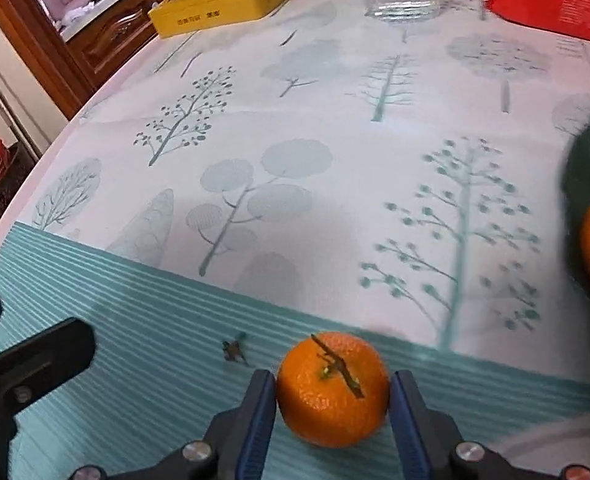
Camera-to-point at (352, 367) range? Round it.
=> about 11 cm
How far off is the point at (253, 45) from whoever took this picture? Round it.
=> about 34 cm
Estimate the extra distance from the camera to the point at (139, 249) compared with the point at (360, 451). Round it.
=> about 10 cm
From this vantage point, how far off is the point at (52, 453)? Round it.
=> about 16 cm
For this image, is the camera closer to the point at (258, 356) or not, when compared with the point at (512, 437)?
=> nope
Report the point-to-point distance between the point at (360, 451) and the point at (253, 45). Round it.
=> about 36 cm
